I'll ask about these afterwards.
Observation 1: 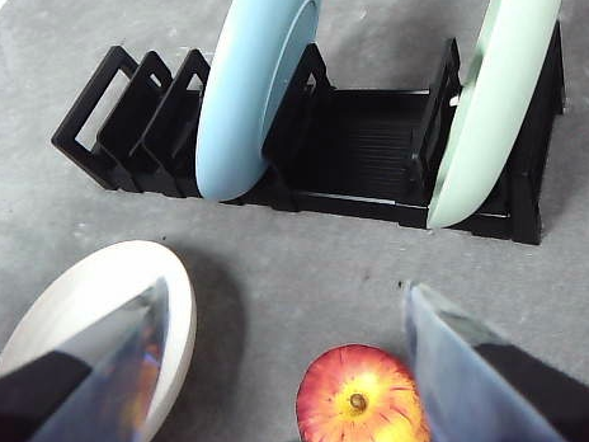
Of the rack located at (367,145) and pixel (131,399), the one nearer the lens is pixel (131,399).
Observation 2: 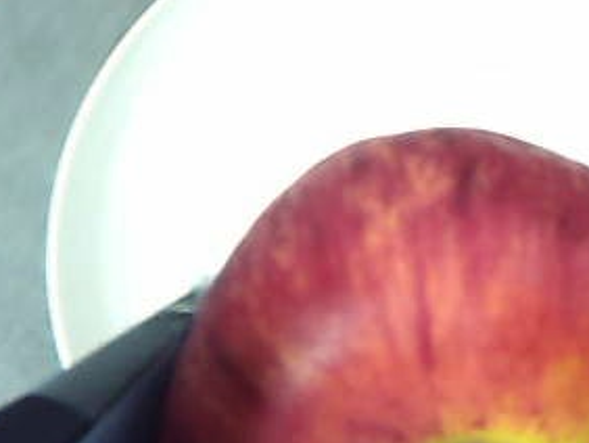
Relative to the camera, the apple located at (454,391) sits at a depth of 0.088 m.
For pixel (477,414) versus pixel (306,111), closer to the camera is pixel (477,414).
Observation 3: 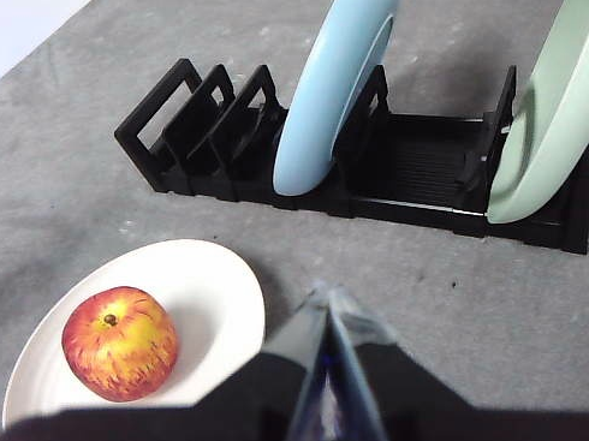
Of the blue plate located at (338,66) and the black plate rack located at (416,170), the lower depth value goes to the blue plate.
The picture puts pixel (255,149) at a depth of 0.528 m.
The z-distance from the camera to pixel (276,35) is 0.690 m.
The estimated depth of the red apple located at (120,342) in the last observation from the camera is 0.358 m.
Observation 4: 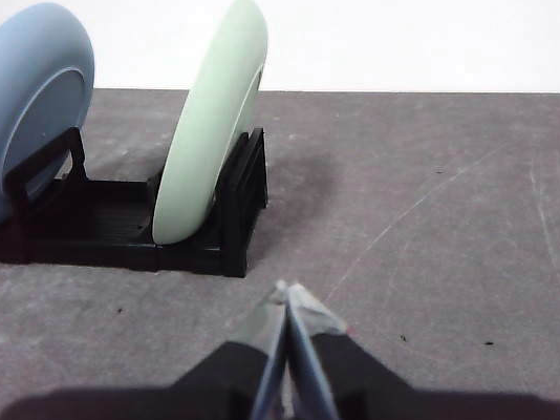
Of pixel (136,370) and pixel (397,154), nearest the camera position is pixel (136,370).
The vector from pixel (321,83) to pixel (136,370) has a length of 0.580 m.
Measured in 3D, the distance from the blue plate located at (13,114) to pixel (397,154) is 0.387 m.
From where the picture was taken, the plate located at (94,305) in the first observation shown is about 0.478 m away.
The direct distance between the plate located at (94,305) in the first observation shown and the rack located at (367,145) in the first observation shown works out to 0.260 m.
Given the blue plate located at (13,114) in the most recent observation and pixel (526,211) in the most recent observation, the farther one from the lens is pixel (526,211) in the most recent observation.
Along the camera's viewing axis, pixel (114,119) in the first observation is 0.509 m out.
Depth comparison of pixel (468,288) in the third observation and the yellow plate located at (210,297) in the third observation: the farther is the yellow plate located at (210,297) in the third observation.
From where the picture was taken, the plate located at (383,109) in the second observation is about 0.288 m away.
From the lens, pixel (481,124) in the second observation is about 0.278 m away.
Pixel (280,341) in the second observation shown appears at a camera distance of 0.092 m.
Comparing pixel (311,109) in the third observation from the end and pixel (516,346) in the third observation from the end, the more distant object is pixel (311,109) in the third observation from the end.
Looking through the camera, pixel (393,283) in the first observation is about 0.393 m away.
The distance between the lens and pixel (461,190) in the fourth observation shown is 0.467 m.
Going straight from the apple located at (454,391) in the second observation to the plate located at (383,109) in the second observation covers 0.206 m.
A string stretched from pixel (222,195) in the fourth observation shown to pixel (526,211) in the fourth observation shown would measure 0.282 m.
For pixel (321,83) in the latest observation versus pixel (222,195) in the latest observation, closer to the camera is pixel (222,195) in the latest observation.
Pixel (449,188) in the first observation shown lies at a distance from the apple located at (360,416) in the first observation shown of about 0.124 m.
